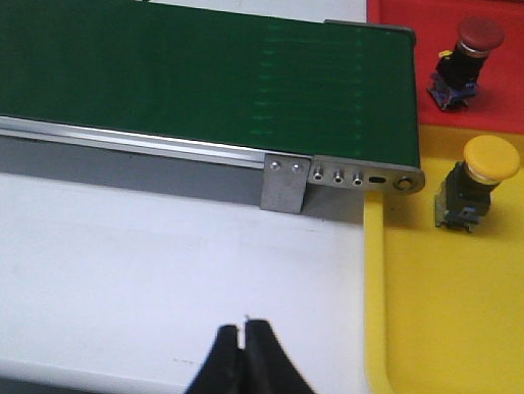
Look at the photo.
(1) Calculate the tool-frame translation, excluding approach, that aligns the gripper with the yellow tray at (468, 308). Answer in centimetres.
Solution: Right: 16 cm, down: 11 cm
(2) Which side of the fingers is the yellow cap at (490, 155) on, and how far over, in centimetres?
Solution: Right: 17 cm
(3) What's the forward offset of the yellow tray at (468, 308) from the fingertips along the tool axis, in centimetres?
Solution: 22 cm
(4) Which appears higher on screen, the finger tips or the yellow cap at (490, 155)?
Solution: The yellow cap at (490, 155)
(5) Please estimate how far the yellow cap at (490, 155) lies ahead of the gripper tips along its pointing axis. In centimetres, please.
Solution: 24 cm
